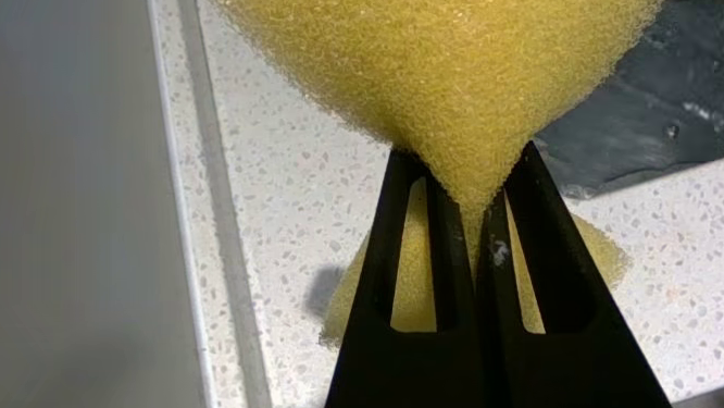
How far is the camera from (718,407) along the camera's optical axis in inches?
41.87

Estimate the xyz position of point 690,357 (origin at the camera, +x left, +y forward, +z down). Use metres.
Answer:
(-0.146, 0.310, 0.068)

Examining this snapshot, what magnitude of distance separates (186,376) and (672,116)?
47.2 centimetres

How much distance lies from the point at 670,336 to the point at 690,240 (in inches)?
1.89

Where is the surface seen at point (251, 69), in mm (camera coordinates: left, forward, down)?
(60, 392, -75)

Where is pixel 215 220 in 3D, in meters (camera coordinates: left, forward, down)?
(0.065, 0.325, 0.007)

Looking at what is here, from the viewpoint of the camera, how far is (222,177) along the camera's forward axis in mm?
357

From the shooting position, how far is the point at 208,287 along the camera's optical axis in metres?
0.309

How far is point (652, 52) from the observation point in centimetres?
61.2

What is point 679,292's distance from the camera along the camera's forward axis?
1.054 feet

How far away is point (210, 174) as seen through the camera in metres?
0.337

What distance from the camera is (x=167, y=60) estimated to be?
355 millimetres

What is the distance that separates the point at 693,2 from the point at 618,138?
0.534 feet

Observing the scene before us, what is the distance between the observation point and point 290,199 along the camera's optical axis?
0.365m

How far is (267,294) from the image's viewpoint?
0.347 meters
